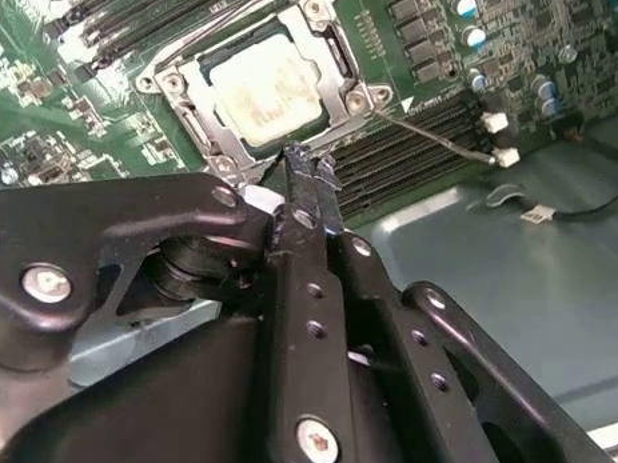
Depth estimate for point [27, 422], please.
6.2 centimeters

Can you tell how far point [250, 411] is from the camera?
7.0 centimeters

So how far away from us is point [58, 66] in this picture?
22.6 centimeters

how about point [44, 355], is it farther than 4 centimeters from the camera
yes

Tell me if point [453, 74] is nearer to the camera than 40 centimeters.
yes

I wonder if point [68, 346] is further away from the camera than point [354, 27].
no

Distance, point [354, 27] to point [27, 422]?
20.9 centimeters

